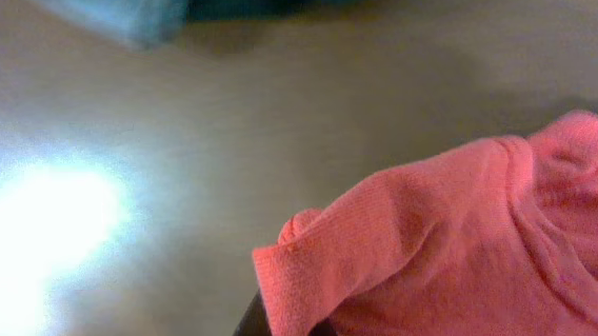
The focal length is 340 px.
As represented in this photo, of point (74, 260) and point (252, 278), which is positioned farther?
point (74, 260)

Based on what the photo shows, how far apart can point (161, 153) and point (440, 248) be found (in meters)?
0.166

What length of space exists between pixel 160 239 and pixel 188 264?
0.025 metres

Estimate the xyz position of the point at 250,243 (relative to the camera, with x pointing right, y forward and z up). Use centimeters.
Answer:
(-2.8, 19.3, -4.3)

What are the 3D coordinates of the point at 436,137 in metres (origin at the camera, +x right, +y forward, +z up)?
(0.070, 0.178, 0.016)

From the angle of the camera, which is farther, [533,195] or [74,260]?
[74,260]

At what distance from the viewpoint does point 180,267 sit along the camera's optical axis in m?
0.201

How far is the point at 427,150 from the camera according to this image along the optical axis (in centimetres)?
17.8

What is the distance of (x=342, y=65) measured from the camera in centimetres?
19.3

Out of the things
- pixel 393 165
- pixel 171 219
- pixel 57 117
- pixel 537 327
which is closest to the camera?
pixel 537 327

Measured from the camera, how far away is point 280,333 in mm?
65

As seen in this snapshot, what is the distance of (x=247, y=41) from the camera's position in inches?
8.15

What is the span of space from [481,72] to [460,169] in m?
0.067

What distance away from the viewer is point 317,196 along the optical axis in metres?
0.188

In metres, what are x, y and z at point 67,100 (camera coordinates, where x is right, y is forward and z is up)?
(-0.163, 0.233, 0.047)

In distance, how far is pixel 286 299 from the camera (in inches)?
2.92

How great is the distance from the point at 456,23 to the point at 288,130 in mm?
104

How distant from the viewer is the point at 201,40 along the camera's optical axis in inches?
8.43

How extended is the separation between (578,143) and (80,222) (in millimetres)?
274

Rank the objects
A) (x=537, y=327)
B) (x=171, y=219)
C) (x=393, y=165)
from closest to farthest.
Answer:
(x=537, y=327) < (x=393, y=165) < (x=171, y=219)

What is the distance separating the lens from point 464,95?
6.96 inches

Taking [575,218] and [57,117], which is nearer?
[575,218]

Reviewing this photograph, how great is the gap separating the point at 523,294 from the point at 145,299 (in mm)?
198
